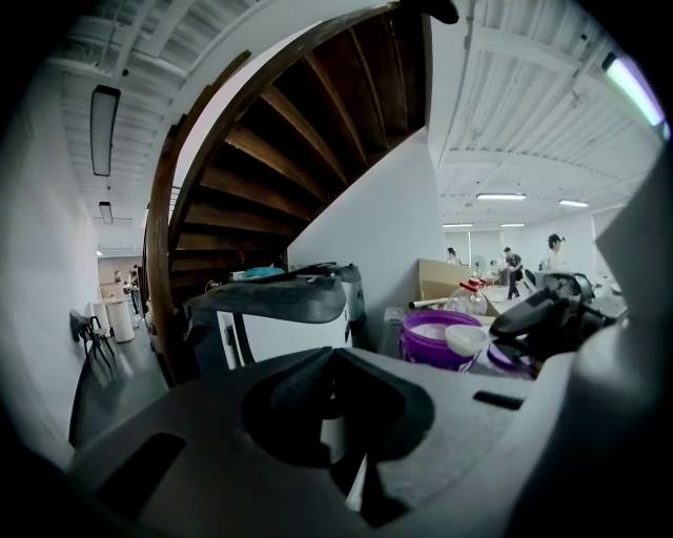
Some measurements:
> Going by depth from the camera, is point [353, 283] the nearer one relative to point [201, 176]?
No
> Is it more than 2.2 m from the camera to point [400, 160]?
No
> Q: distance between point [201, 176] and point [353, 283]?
1.18 m
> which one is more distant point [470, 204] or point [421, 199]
Point [470, 204]
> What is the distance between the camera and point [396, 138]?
1.24 m
